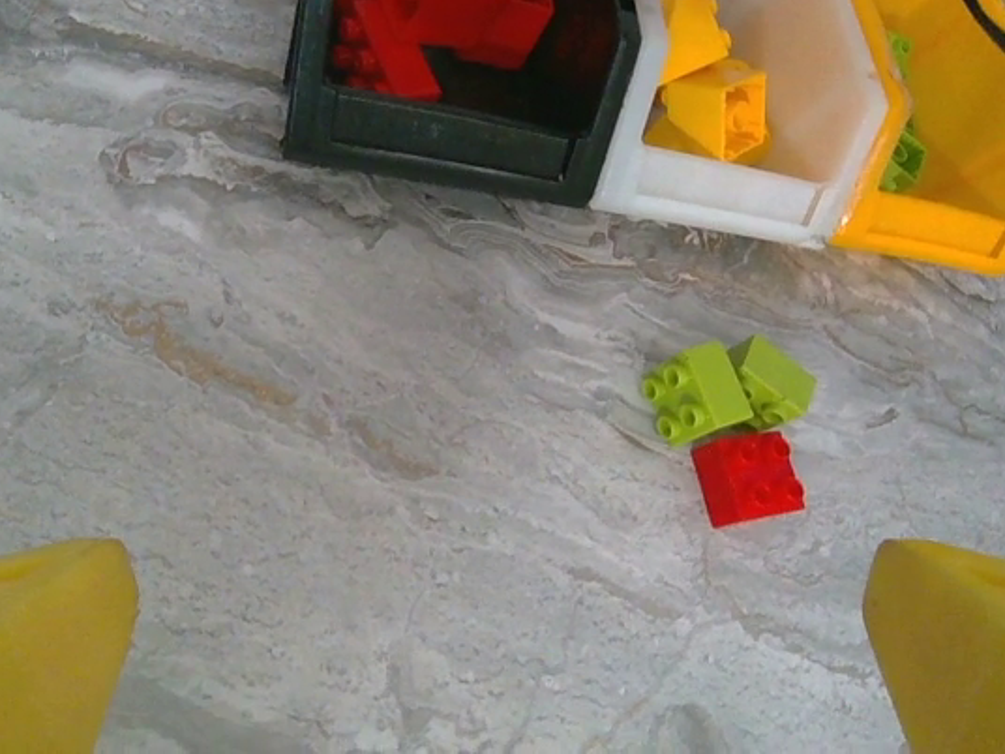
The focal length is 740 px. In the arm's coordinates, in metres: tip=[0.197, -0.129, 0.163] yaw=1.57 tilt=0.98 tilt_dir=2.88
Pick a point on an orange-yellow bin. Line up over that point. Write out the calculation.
Orange-yellow bin: pixel (990, 135)
Where the gripper would land: (316, 642)
Error right in the image ≈ 0.315 m
Error up in the image ≈ 0.246 m
Image right, in the arm's axes = (cos(yaw), sin(yaw)) = (cos(1.57), sin(1.57)) = (0.001, 1.000)
Image up, in the arm's axes = (-sin(yaw), cos(yaw)) = (-1.000, 0.001)
Move = error right × image right + error up × image up = 0.315 × (0.001, 1.000) + 0.246 × (-1.000, 0.001) = (-0.246, 0.315) m
New position = tip + move = (0.197, -0.129) + (-0.246, 0.315) = (-0.049, 0.186) m
Distance to move = √((-0.246)² + 0.315²) = 0.400 m
Lined up to begin with (within 0.02 m)? 0.400 ≥ 0.02, so no
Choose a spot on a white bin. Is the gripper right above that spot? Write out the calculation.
White bin: pixel (818, 70)
Where the gripper would land: (316, 642)
Error right in the image ≈ 0.193 m
Error up in the image ≈ 0.242 m
Image right, in the arm's axes = (cos(yaw), sin(yaw)) = (cos(1.57), sin(1.57)) = (0.001, 1.000)
Image up, in the arm's axes = (-sin(yaw), cos(yaw)) = (-1.000, 0.001)
Move = error right × image right + error up × image up = 0.193 × (0.001, 1.000) + 0.242 × (-1.000, 0.001) = (-0.242, 0.193) m
New position = tip + move = (0.197, -0.129) + (-0.242, 0.193) = (-0.045, 0.064) m
Distance to move = √((-0.242)² + 0.193²) = 0.310 m
Lined up (within 0.02 m)? 0.310 ≥ 0.02, so no
